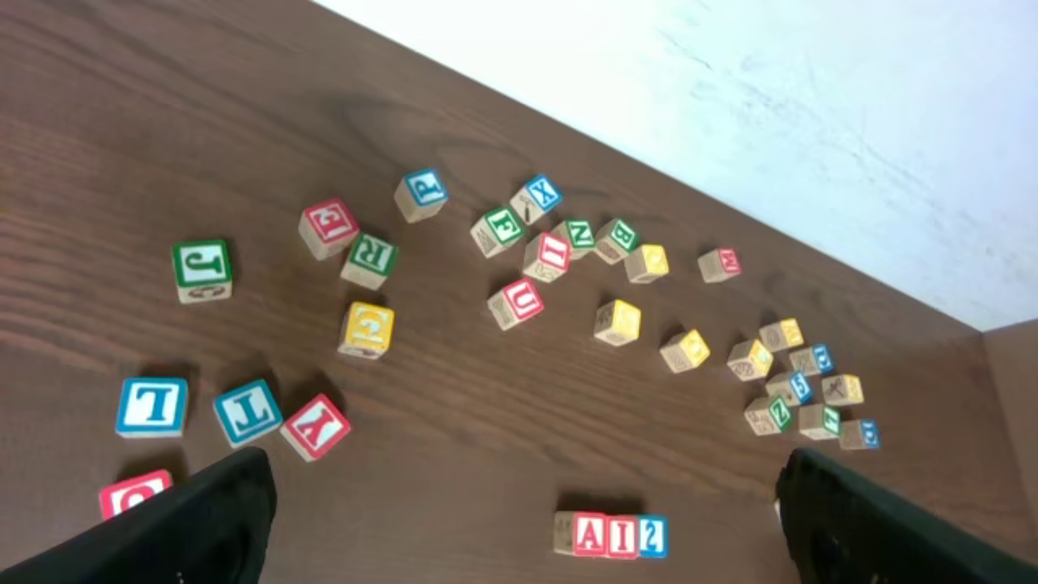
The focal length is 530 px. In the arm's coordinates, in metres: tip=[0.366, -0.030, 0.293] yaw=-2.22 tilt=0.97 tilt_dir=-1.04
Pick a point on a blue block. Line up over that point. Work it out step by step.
Blue block: at (247, 407)
Spot straight below the gripper: (291, 505)
Offset right in the image ≈ -0.038 m
Offset up in the image ≈ 0.054 m
Image right, in the arm's axes = (cos(yaw), sin(yaw)) = (cos(-2.22), sin(-2.22)) = (-0.605, -0.797)
Image up, in the arm's axes = (-sin(yaw), cos(yaw)) = (0.797, -0.605)
Move = offset right × image right + offset up × image up = -0.038 × (-0.605, -0.797) + 0.054 × (0.797, -0.605) = (0.066, -0.002) m
Goal = tip + move = (0.366, -0.030) + (0.066, -0.002) = (0.432, -0.032) m
Length of the move = √(0.066² + (-0.002)²) = 0.066 m
Lined up already (within 0.02 m)? 0.066 ≥ 0.02, so no
